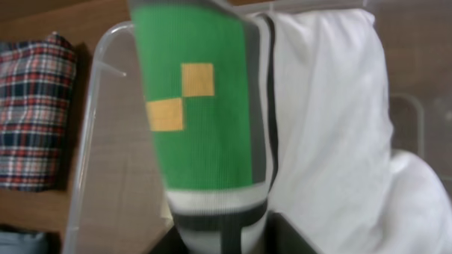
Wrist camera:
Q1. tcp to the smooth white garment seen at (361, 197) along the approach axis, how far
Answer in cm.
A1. Roughly 10.2 centimeters ahead of the tips.

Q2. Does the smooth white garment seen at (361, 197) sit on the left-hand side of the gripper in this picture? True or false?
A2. false

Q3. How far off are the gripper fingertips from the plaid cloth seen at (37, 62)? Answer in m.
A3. About 0.391 meters.

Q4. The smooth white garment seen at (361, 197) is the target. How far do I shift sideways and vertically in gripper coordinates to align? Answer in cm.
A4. It's 11.1 centimeters to the right and 7.1 centimeters down.

